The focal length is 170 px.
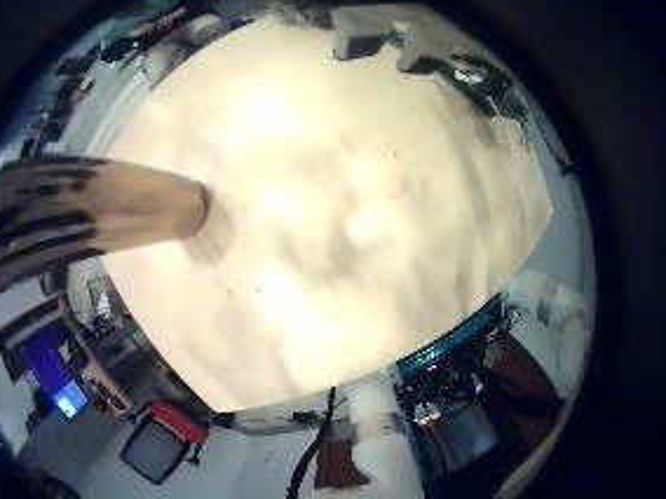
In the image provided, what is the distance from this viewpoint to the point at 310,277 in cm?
25.7

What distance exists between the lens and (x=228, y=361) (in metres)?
0.26

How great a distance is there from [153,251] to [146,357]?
1.87 meters

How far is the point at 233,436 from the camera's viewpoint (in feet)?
2.86

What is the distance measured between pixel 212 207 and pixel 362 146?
0.24 metres

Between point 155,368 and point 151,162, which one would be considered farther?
point 155,368

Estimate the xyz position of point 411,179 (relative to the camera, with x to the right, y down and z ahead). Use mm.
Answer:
(120, -105, 259)

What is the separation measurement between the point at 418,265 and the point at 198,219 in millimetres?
336

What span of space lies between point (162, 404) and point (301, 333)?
50.08 inches

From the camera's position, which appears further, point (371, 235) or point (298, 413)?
point (298, 413)

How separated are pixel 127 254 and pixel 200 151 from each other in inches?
10.87

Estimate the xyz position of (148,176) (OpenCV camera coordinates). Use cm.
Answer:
(-17.7, -9.1, 11.2)

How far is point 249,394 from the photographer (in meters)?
0.27

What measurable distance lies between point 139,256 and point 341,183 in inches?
15.79

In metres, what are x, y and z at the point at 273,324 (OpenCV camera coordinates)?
(-0.093, 0.123, 0.257)

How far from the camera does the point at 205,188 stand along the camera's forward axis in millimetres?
224

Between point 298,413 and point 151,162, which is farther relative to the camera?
point 298,413

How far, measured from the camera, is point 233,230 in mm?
236

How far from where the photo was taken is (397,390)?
0.36 meters

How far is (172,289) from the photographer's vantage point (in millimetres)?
228

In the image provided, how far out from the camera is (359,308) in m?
0.27
